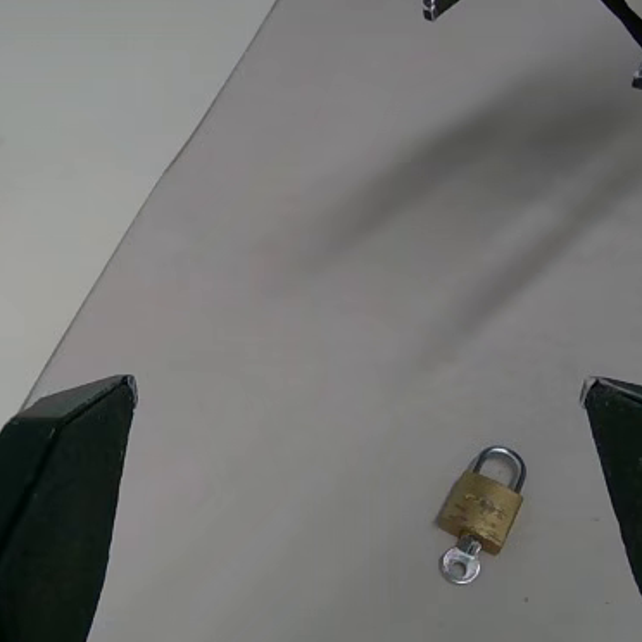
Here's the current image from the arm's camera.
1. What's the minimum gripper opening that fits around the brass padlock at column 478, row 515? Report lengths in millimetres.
about 24 mm
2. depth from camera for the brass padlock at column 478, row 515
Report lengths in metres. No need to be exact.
about 0.24 m
